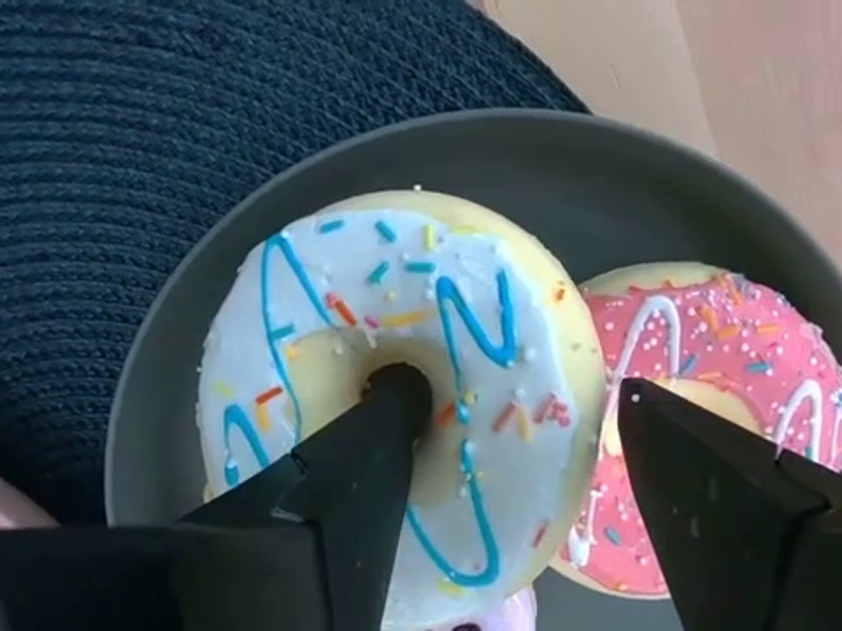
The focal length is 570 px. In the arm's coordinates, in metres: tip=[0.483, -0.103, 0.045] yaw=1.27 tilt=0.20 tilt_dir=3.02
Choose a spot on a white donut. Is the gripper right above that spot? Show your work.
White donut: pixel (516, 372)
Where the gripper would land: (530, 412)
Offset right in the picture ~ -0.003 m
Offset up in the picture ~ 0.011 m
Picture right, in the arm's axes = (cos(yaw), sin(yaw)) = (cos(1.27), sin(1.27)) = (0.296, 0.955)
Picture up, in the arm's axes = (-sin(yaw), cos(yaw)) = (-0.955, 0.296)
Move = offset right * picture right + offset up * picture up = -0.003 * (0.296, 0.955) + 0.011 * (-0.955, 0.296) = (-0.011, 0.000) m
New position = tip + move = (0.483, -0.103) + (-0.011, 0.000) = (0.472, -0.103) m
Length of the move = sqrt((-0.011)**2 + 0.000**2) = 0.011 m
Lined up (within 0.02 m)? 0.011 < 0.02, so yes
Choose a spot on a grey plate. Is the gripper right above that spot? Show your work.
Grey plate: pixel (179, 351)
Where the gripper would land: (530, 412)
Offset right in the picture ~ -0.088 m
Offset up in the picture ~ 0.003 m
Picture right, in the arm's axes = (cos(yaw), sin(yaw)) = (cos(1.27), sin(1.27)) = (0.296, 0.955)
Picture up, in the arm's axes = (-sin(yaw), cos(yaw)) = (-0.955, 0.296)
Move = offset right * picture right + offset up * picture up = -0.088 * (0.296, 0.955) + 0.003 * (-0.955, 0.296) = (-0.029, -0.083) m
New position = tip + move = (0.483, -0.103) + (-0.029, -0.083) = (0.454, -0.186) m
Length of the move = sqrt((-0.029)**2 + (-0.083)**2) = 0.088 m
Lined up (within 0.02 m)? 0.088 >= 0.02, so no
